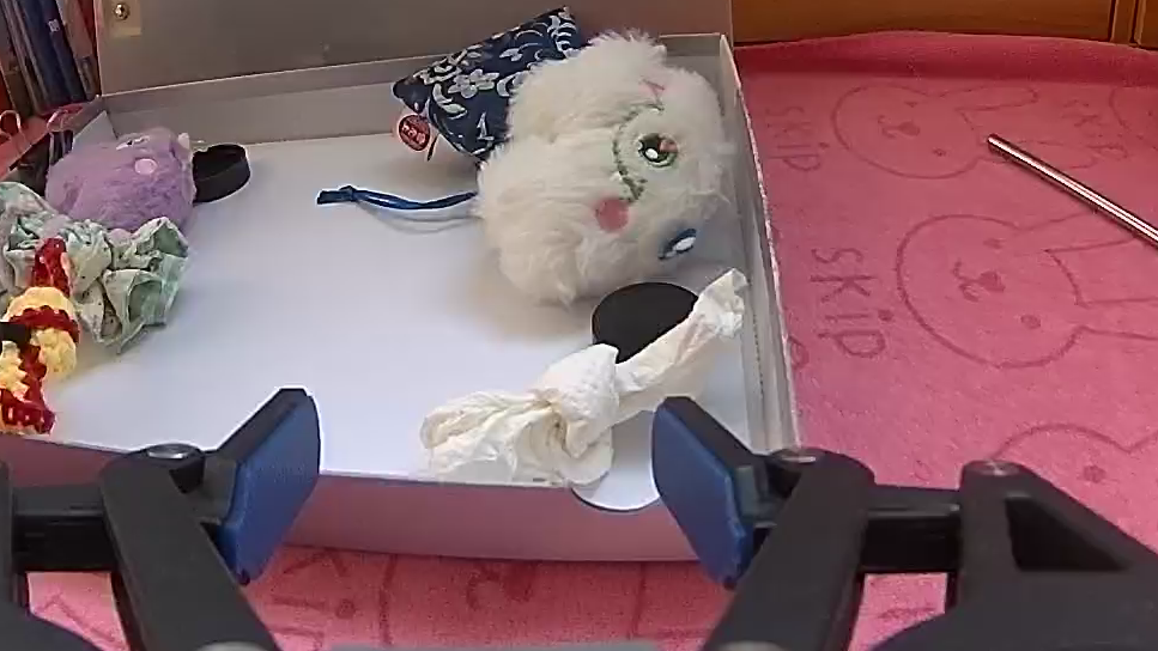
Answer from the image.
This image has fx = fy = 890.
1. Which would a vertical shutter slit moving right-to-left across the frame expose first, the white toy seen at (607, 176) or the purple fluffy toy seen at (128, 182)?
the white toy
2. Tap the white toy seen at (607, 176) on its side nearest the purple fluffy toy seen at (128, 182). Does it scoot right or left as the camera sees it?
right
